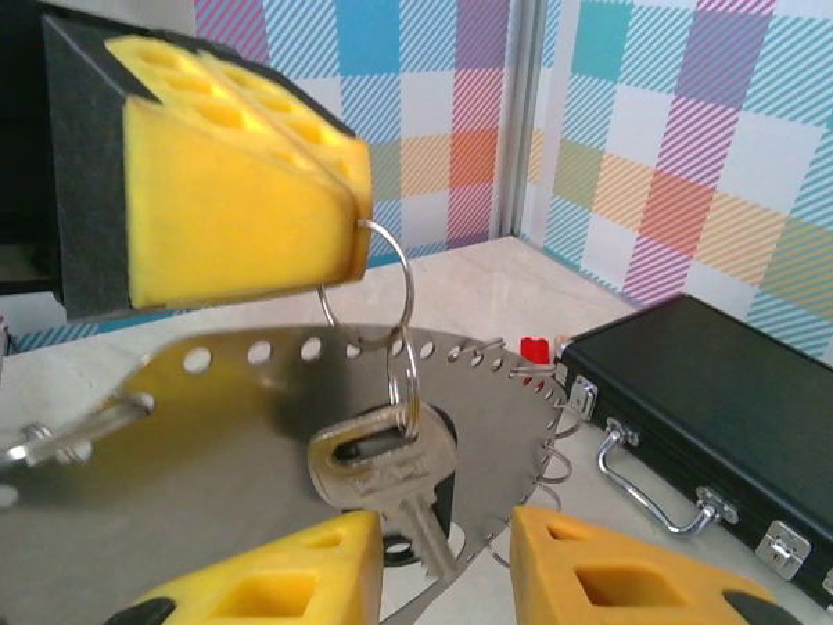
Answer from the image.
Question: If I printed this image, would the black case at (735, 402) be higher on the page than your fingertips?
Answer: yes

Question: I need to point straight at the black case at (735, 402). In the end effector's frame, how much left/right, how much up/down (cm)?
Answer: right: 25.1 cm; down: 18.3 cm

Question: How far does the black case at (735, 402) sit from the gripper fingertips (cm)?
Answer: 44.7 cm

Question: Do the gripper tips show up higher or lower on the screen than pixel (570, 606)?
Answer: higher

